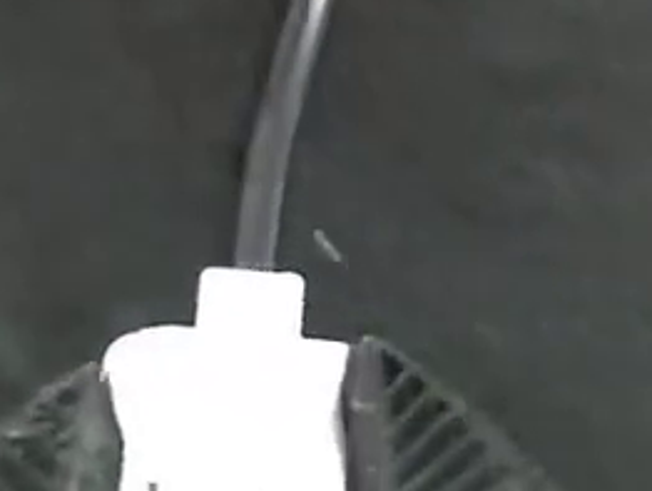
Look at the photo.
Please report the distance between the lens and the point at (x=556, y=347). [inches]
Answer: 5 in
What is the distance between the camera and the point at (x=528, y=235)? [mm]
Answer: 136 mm
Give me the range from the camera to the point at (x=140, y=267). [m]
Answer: 0.13 m
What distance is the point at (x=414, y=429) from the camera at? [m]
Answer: 0.11 m
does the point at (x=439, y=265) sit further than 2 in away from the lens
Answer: Yes
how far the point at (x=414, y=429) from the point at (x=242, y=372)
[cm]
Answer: 2 cm
